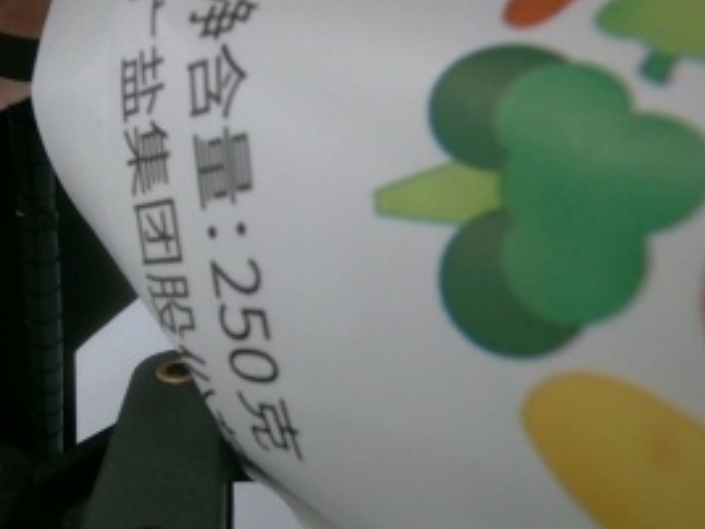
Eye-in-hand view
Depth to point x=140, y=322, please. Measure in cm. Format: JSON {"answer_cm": 40.6}
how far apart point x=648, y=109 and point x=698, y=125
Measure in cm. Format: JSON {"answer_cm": 0.3}
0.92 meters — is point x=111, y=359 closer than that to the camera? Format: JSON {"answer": true}
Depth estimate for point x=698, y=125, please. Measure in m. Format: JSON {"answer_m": 0.040}
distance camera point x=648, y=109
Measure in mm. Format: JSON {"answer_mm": 41}
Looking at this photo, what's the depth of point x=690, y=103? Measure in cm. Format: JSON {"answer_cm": 4.0}
